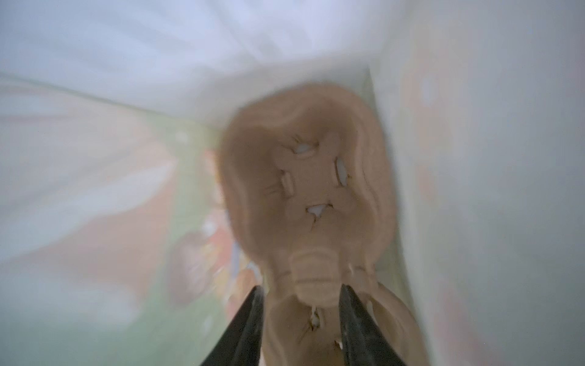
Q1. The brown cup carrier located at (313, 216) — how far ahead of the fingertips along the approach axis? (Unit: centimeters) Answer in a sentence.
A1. Only counting the approach direction, the brown cup carrier located at (313, 216) is forward of the fingertip plane by 6.9 cm.

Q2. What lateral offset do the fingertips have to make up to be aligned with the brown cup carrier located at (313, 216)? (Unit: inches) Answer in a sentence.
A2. Taken left-right from the claw, the brown cup carrier located at (313, 216) is located 0.5 in right.

